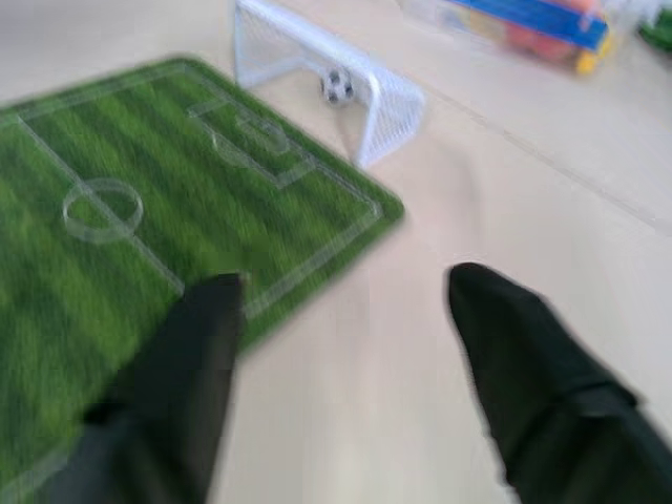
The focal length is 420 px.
[request] For this image, determine the depth of point (170, 463).
Options: 3.8 centimeters | 6.3 centimeters
[reply] 6.3 centimeters
[request] Can you measure point (290, 245) to the soccer ball at (338, 86)?
Options: 13.6 centimeters | 7.0 centimeters
[reply] 13.6 centimeters
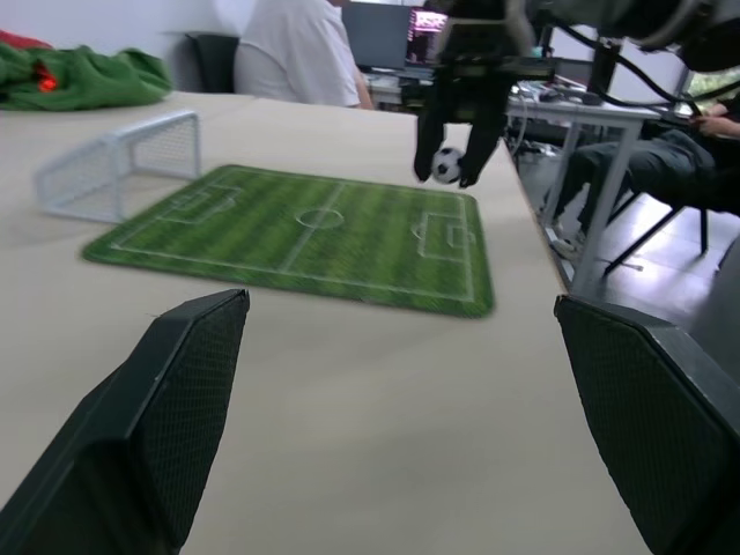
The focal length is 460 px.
[request] For this image, determine the depth of point (577, 339).
Options: 9.3 centimeters | 17.2 centimeters | 5.1 centimeters
[reply] 9.3 centimeters
[request] Can you measure point (577, 339) to the person at (301, 53)?
Options: 34.7 centimeters | 52.6 centimeters | 79.6 centimeters | 120.4 centimeters
[reply] 120.4 centimeters
